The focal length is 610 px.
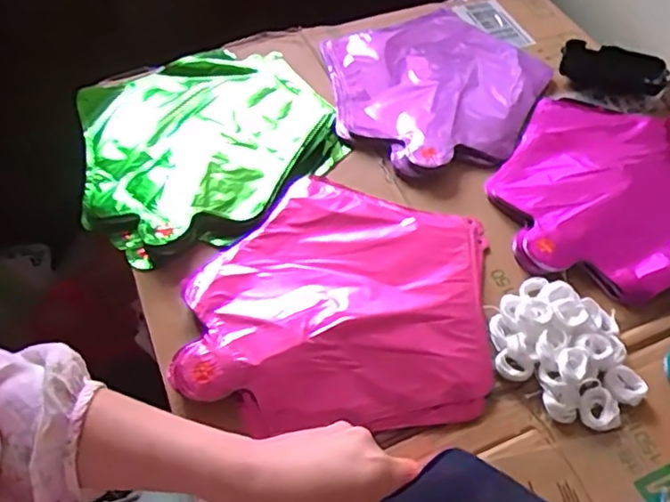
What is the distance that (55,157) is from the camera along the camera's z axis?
1.246m

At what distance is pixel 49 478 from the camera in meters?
0.361

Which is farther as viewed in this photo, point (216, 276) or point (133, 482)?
point (216, 276)

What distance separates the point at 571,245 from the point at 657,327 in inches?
3.67

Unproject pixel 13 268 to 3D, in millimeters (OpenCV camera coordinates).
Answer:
(-675, 37, 1272)

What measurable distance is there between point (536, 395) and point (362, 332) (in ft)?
0.453

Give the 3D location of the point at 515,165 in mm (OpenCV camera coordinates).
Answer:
(174, -83, 583)

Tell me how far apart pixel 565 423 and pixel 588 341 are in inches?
2.52

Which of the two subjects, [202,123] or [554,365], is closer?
[554,365]

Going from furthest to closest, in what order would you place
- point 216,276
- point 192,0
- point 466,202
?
point 192,0 → point 466,202 → point 216,276

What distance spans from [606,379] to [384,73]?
39.8 cm

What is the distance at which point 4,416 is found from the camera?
0.362 m

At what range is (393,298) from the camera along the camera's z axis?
19.15 inches

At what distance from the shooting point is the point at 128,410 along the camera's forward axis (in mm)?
380

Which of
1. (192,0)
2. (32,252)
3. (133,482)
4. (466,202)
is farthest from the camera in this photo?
(32,252)

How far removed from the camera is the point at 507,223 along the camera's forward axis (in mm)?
566

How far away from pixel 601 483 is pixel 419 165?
307mm

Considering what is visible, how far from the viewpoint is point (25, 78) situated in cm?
120.8

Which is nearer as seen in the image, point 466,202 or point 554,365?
point 554,365

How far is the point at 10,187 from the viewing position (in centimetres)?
122.4

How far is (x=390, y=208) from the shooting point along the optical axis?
551 millimetres

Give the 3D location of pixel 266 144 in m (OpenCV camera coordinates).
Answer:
(-0.070, -0.110, 0.624)

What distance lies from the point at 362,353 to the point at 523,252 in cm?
17.4
